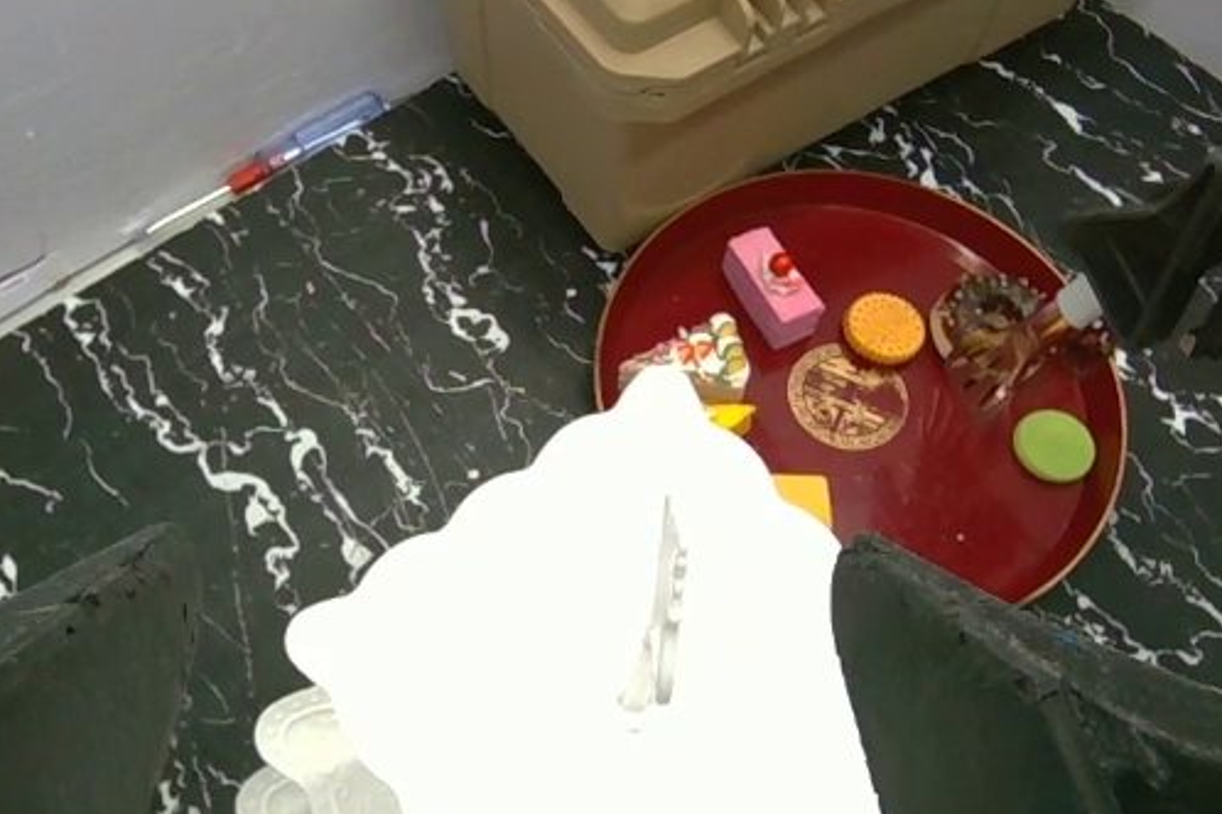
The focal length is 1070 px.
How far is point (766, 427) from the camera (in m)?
0.619
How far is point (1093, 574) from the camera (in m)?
0.583
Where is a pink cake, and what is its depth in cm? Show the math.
Position in the image: (774, 295)
Endpoints: (734, 238), (806, 338)
Span in pixels = √((806 − 734)² + (338 − 238)²) = 123 px
Actual span ≈ 7.3 cm
Depth = focal length × actual span / span in pixels = 1070 × 7.3 / 123 = 63.5 cm
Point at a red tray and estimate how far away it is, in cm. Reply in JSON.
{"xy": [933, 486], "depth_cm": 60.2}
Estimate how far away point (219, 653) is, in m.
0.565
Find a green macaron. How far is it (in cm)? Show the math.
Position in the image: (1056, 445)
Endpoints: (1025, 417), (1084, 476)
Span in pixels = √((1084 − 1025)² + (476 − 417)²) = 83 px
Actual span ≈ 4.6 cm
Depth = focal length × actual span / span in pixels = 1070 × 4.6 / 83 = 59.3 cm
